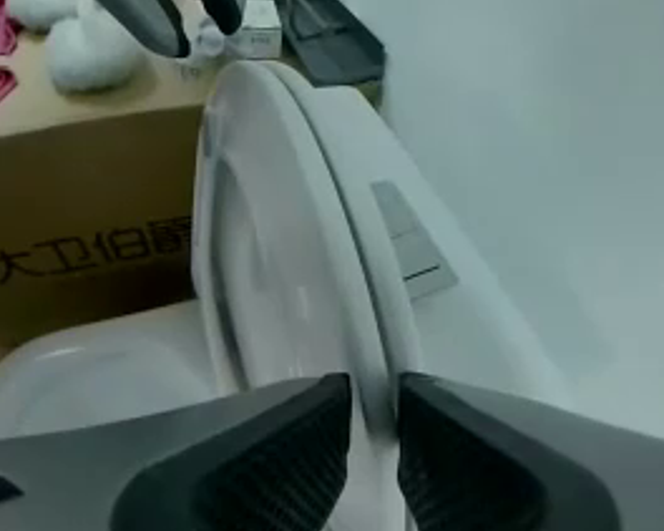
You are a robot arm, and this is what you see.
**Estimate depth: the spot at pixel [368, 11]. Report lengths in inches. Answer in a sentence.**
The camera is separated from the spot at pixel [368, 11] by 18.1in.

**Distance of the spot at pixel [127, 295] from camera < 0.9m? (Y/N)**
Y

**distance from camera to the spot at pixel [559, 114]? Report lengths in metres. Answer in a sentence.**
The spot at pixel [559, 114] has a depth from the camera of 0.253m.

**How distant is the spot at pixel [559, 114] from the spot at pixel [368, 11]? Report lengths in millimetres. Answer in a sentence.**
The estimated distance from the spot at pixel [559, 114] to the spot at pixel [368, 11] is 349mm.

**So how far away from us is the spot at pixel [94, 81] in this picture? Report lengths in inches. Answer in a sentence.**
The camera is separated from the spot at pixel [94, 81] by 15.4in.

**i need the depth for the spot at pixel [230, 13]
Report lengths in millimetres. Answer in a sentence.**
The spot at pixel [230, 13] is at a depth of 180mm.

